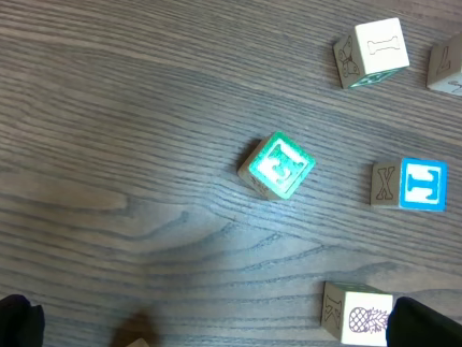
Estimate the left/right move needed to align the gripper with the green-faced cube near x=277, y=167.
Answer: Right: 1.7 in
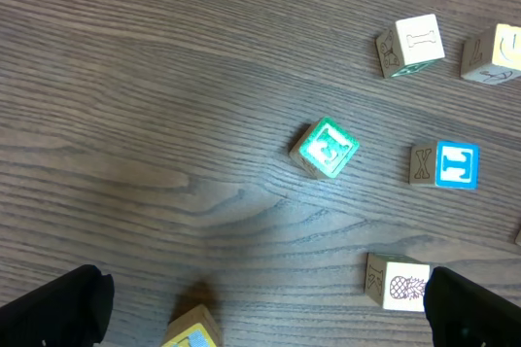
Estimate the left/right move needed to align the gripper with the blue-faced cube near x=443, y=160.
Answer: Right: 4.9 in
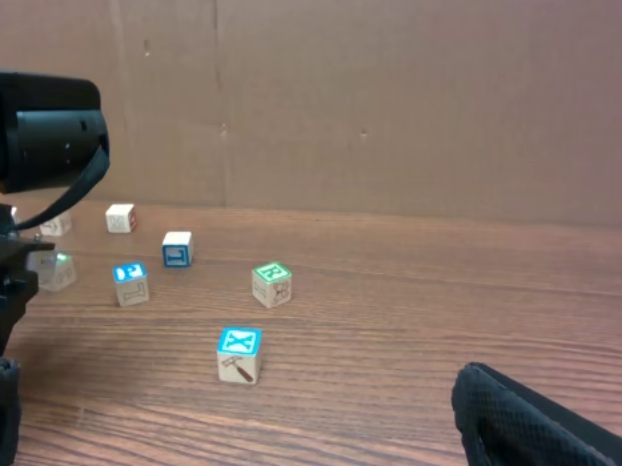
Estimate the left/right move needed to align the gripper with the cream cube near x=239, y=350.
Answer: Left: 0.3 in
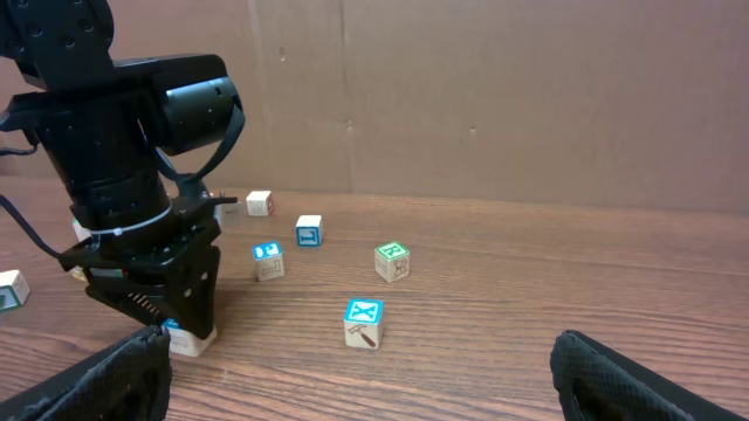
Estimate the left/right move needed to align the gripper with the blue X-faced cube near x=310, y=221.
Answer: Left: 3.2 in
